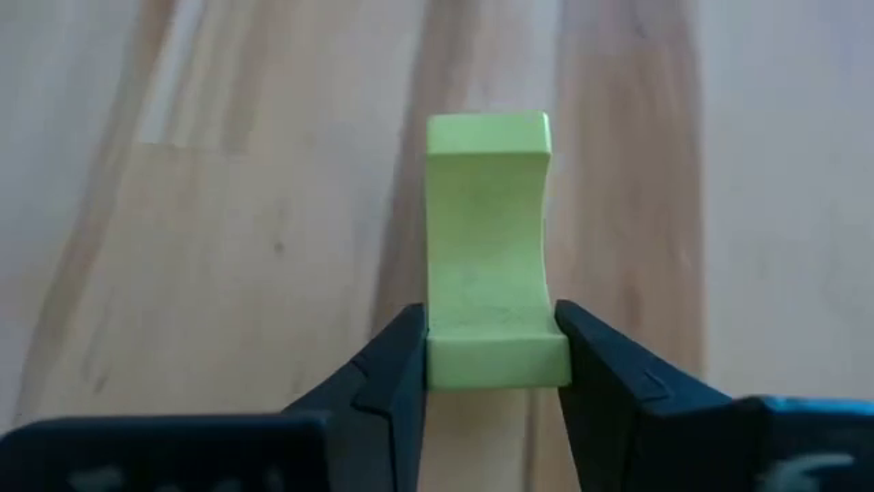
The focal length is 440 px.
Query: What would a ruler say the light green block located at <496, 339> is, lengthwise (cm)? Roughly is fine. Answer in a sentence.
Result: The object referred to as the light green block located at <496, 339> is roughly 6 centimeters long.
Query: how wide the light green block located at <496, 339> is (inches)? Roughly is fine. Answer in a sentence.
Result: The light green block located at <496, 339> has a width of 1 inch.
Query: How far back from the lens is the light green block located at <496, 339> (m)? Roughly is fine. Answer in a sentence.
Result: The distance between the lens and the light green block located at <496, 339> is 0.09 meters.
